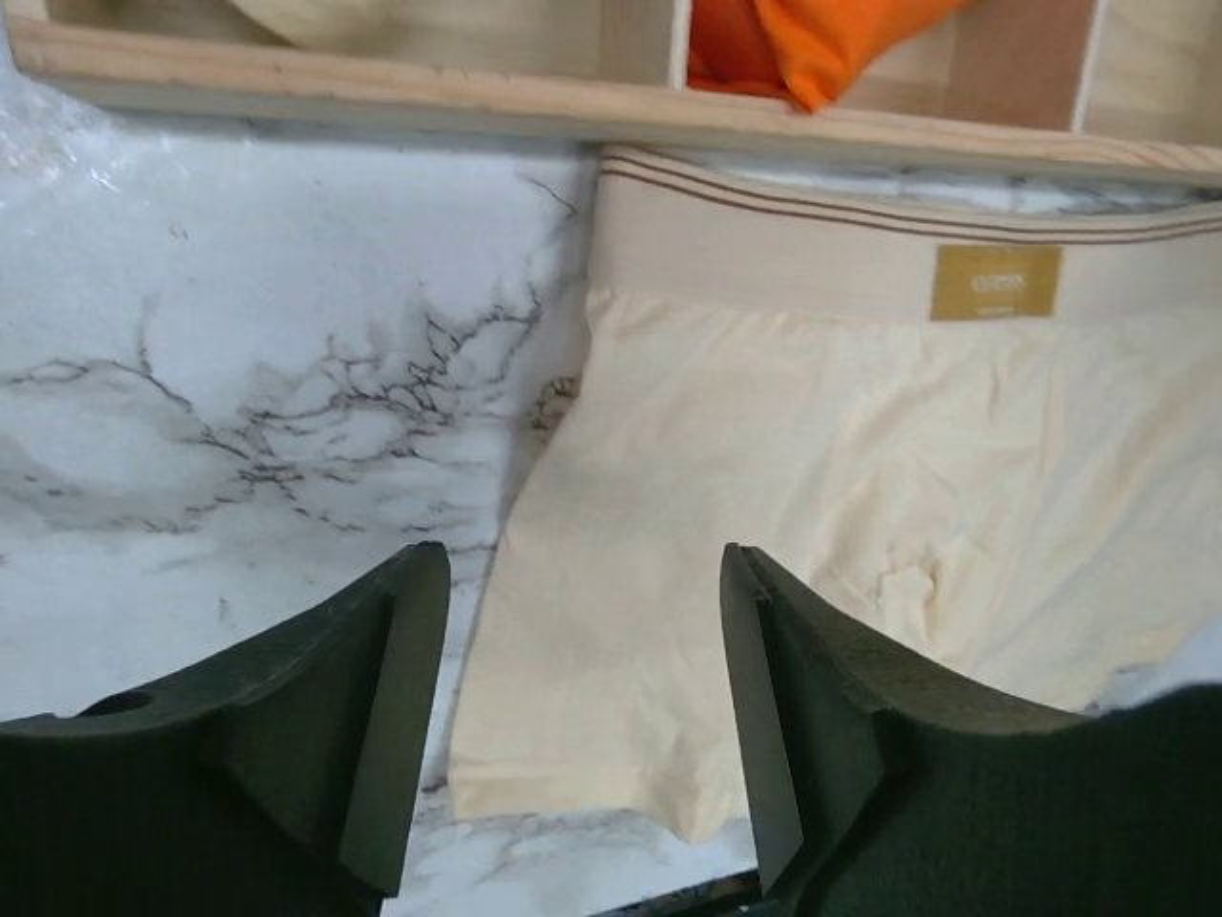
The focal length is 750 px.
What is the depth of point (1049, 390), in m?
0.28
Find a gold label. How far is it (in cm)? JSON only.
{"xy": [986, 281], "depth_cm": 25.1}
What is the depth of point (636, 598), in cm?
24.2
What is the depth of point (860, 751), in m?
0.07
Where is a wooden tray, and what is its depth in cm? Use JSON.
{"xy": [1083, 58], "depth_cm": 18.2}
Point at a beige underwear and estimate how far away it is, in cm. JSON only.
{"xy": [986, 482], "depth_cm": 28.4}
